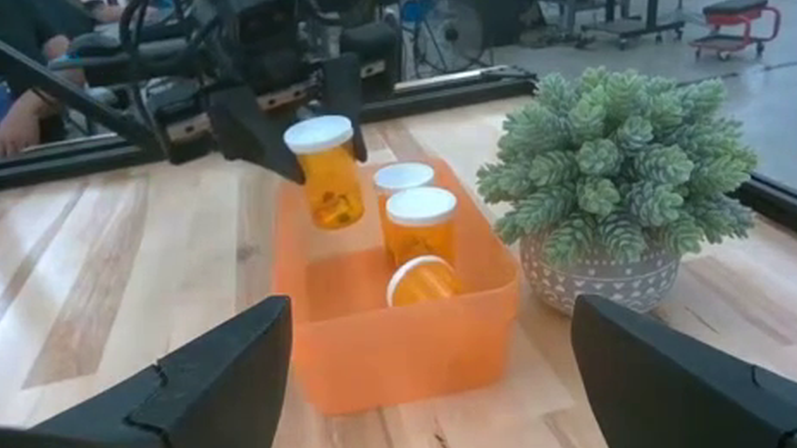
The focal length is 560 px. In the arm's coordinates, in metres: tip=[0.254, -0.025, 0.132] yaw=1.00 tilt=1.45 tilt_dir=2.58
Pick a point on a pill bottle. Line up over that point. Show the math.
Pill bottle: at (319, 136)
Where the gripper would land: below the image
Offset right in the image: about -0.053 m
Offset up in the image: about 0.250 m
Image right, in the arm's axes = (cos(yaw), sin(yaw)) = (cos(1.00), sin(1.00)) = (0.540, 0.841)
Image up, in the arm's axes = (-sin(yaw), cos(yaw)) = (-0.841, 0.540)
Move = offset right * image right + offset up * image up = -0.053 * (0.540, 0.841) + 0.250 * (-0.841, 0.540) = (-0.239, 0.090) m
Goal = tip + move = (0.254, -0.025) + (-0.239, 0.090) = (0.015, 0.065) m
Distance to move = sqrt((-0.239)^2 + 0.090^2) = 0.255 m
Already lined up (within 0.02 m)? 0.255 >= 0.02, so no
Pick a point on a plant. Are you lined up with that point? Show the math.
Plant: at (625, 157)
Where the gripper would land: below the image
Offset right in the image: about 0.114 m
Offset up in the image: about 0.186 m
Image right, in the arm's axes = (cos(yaw), sin(yaw)) = (cos(1.00), sin(1.00)) = (0.540, 0.841)
Image up, in the arm's axes = (-sin(yaw), cos(yaw)) = (-0.841, 0.540)
Move = offset right * image right + offset up * image up = 0.114 * (0.540, 0.841) + 0.186 * (-0.841, 0.540) = (-0.095, 0.196) m
Goal = tip + move = (0.254, -0.025) + (-0.095, 0.196) = (0.159, 0.171) m
Distance to move = sqrt((-0.095)^2 + 0.196^2) = 0.218 m
Lined up (within 0.02 m)? 0.218 >= 0.02, so no
